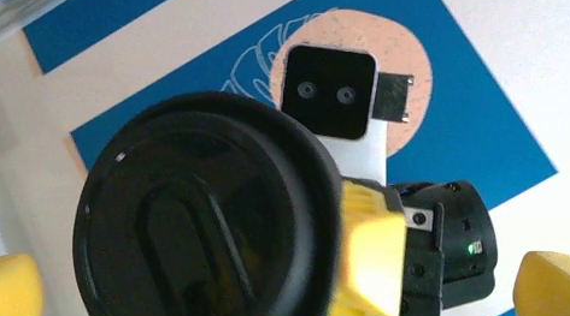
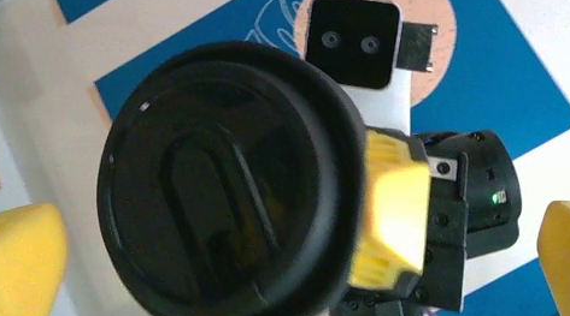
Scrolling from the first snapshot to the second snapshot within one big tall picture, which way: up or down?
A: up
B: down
B
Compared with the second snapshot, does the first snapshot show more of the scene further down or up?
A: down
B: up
B
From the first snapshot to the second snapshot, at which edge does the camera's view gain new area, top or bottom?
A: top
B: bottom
B
